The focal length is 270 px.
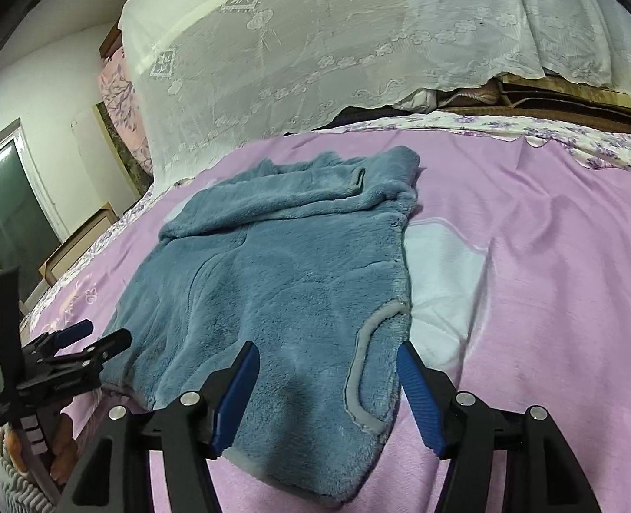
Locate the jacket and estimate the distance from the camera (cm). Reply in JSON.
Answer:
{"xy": [275, 278], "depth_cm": 20.4}

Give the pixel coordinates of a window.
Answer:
[11,217]

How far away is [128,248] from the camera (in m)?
0.52

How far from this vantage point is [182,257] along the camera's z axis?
30.9 cm

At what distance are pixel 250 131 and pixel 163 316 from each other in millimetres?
794

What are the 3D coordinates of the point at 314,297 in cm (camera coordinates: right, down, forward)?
(-0.1, 2.7, 17.8)

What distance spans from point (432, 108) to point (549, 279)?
602 millimetres

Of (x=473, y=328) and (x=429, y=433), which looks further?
(x=473, y=328)

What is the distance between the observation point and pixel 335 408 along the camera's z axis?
11.8 cm

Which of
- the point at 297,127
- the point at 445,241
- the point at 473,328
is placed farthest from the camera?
the point at 297,127

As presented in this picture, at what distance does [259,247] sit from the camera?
26.2 centimetres

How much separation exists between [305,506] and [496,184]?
328mm

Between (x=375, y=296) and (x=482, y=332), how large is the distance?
0.07 metres

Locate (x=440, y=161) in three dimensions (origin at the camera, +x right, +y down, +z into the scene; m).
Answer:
(0.168, -0.132, 0.323)

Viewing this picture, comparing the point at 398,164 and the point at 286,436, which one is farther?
the point at 398,164

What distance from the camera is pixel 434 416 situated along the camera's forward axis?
64 millimetres

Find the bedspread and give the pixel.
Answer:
[566, 287]

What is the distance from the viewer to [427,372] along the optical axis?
0.08 meters

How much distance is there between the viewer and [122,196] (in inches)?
57.17

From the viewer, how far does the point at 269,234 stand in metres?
0.28
